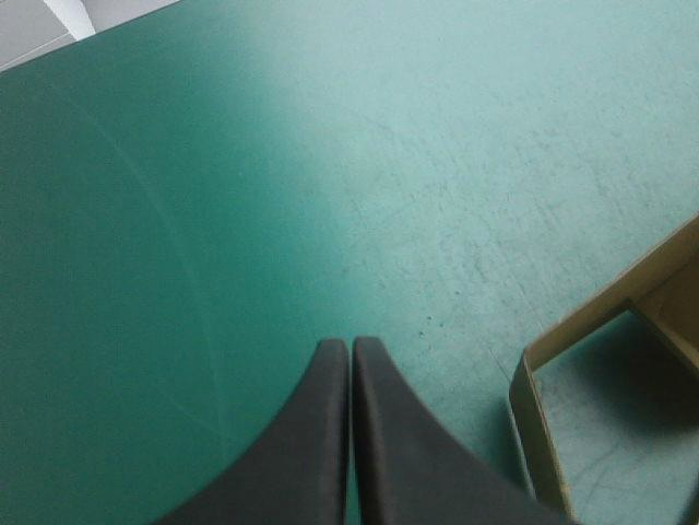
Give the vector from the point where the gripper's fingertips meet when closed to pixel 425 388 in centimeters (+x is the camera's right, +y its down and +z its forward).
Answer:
(5.7, 8.1, 27.8)

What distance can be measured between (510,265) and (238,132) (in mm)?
276

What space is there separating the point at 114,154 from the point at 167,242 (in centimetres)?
11.7

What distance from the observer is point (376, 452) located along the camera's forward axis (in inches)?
2.95

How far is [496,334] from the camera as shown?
1.331 ft

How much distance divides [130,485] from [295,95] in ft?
1.175

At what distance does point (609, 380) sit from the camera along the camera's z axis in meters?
0.382

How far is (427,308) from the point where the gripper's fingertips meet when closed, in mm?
308

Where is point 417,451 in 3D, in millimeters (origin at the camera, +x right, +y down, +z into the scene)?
(10, 29, 74)

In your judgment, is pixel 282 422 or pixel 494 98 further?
pixel 494 98

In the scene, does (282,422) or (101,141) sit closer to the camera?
(282,422)

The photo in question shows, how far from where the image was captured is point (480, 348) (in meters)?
0.403

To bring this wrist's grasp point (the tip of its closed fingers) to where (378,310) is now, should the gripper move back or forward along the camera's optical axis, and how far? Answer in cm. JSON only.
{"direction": "forward", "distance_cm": 30.7}

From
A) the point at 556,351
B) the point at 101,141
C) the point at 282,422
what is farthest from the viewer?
the point at 101,141

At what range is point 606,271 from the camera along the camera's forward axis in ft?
1.346

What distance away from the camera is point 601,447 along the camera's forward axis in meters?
0.367

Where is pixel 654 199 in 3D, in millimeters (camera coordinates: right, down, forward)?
(241, -28, 425)

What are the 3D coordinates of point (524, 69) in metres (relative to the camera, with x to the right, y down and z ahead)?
(0.162, -0.150, 0.490)

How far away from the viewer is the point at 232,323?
442 mm

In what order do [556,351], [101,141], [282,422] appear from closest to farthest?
[282,422] < [556,351] < [101,141]

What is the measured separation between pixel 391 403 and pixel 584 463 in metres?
0.340

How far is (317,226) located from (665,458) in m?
0.299

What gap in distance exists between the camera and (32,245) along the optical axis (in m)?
0.504

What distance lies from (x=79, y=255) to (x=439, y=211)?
1.061 feet

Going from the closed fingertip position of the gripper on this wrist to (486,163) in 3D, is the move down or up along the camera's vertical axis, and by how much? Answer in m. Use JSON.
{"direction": "up", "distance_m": 0.093}

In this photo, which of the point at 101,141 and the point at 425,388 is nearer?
the point at 425,388

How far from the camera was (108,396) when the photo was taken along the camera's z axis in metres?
0.436
